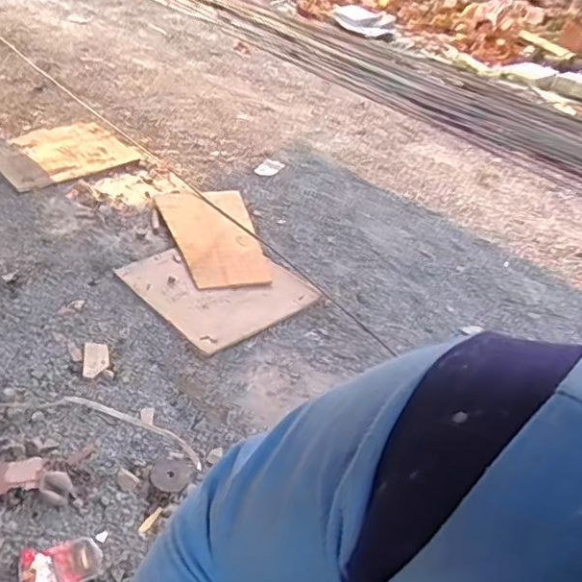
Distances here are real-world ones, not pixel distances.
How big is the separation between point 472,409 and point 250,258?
1.359m

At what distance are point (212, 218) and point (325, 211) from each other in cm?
40.2

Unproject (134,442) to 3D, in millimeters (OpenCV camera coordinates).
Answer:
(-300, 290, 1068)

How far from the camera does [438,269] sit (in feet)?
5.676

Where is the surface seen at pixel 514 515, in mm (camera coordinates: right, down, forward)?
(72, 74, 201)

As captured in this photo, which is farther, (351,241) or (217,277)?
(351,241)

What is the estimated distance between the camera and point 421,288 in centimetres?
164.0

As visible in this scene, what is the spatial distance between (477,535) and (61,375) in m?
1.095

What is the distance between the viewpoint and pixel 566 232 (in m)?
2.032

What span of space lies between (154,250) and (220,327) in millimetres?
396

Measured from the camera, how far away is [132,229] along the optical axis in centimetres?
162.9

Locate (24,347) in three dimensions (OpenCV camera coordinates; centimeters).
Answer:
(-58.9, 12.4, 119.7)

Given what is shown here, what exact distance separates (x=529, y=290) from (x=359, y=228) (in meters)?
0.509

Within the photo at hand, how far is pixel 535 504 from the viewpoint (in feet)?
0.653

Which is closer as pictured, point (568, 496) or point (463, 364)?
point (568, 496)

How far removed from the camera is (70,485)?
37.76 inches

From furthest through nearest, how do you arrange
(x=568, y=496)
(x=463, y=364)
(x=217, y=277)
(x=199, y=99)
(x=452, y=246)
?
1. (x=199, y=99)
2. (x=452, y=246)
3. (x=217, y=277)
4. (x=463, y=364)
5. (x=568, y=496)

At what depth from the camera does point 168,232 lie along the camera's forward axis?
163.9 cm

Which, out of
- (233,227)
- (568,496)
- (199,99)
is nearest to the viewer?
(568,496)

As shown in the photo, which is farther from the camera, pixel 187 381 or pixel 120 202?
pixel 120 202

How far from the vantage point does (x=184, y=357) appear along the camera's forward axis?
4.119 feet

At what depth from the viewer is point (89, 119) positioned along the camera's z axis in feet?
7.202
